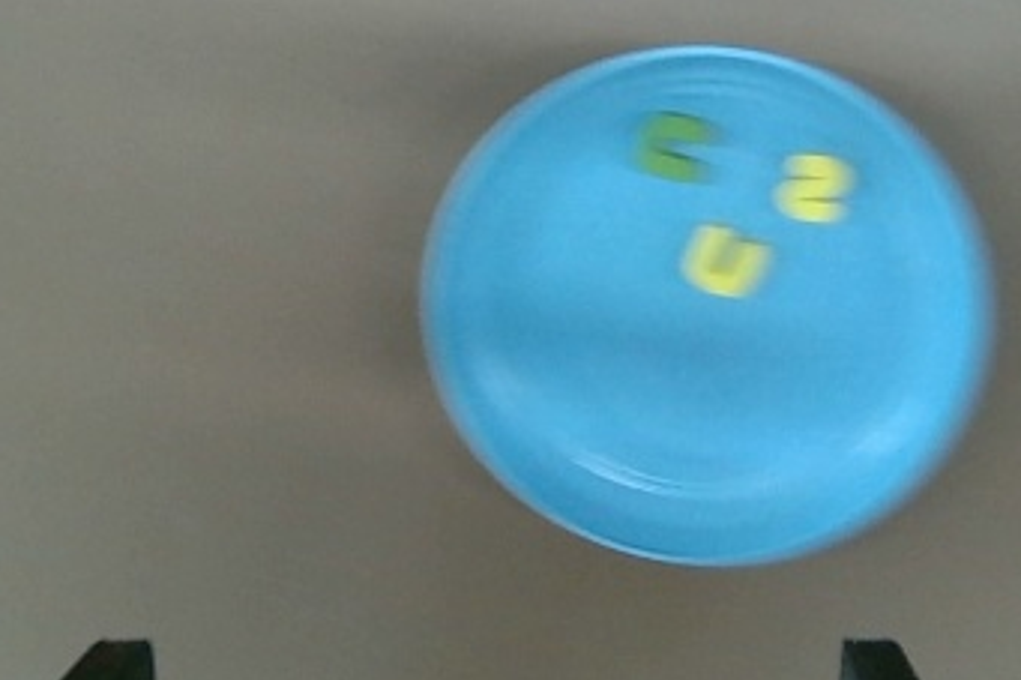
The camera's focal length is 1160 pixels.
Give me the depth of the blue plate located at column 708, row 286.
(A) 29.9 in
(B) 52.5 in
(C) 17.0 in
(C) 17.0 in
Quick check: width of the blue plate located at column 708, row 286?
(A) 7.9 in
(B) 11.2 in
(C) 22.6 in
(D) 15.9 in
(A) 7.9 in
